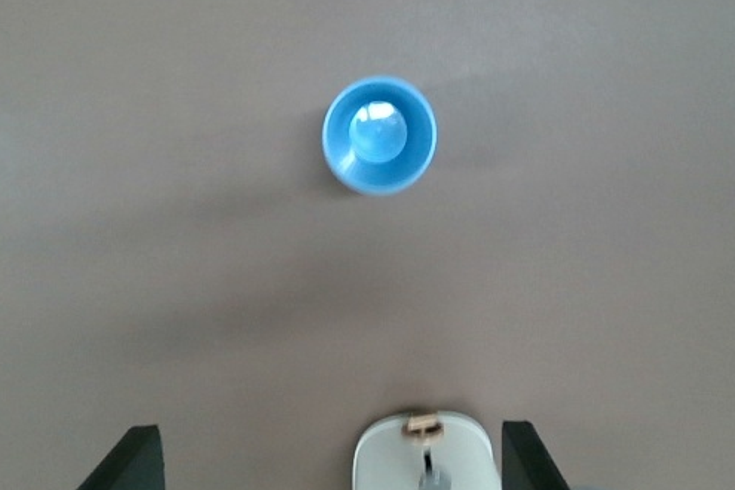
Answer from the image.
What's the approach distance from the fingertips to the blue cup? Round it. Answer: 35 cm
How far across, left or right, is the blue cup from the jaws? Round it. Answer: right: 2 cm
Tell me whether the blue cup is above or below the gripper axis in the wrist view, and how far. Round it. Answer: up: 11 cm
